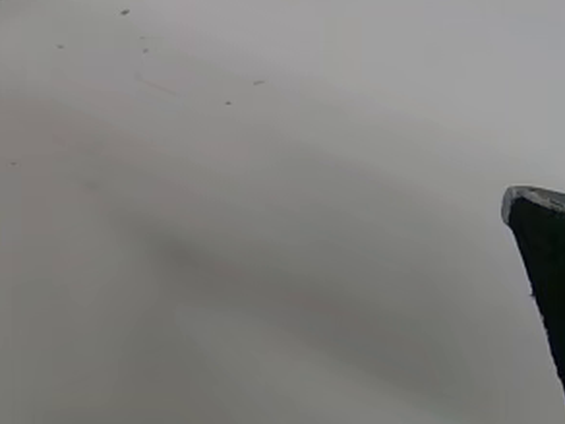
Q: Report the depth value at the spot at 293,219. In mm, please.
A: 159 mm
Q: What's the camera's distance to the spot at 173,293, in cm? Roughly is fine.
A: 15 cm
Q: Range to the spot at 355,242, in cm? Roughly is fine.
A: 15 cm
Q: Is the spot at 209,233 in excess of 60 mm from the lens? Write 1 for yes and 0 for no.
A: 1
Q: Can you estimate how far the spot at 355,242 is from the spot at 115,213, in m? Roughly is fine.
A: 0.05 m
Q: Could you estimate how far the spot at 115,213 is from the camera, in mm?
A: 157 mm
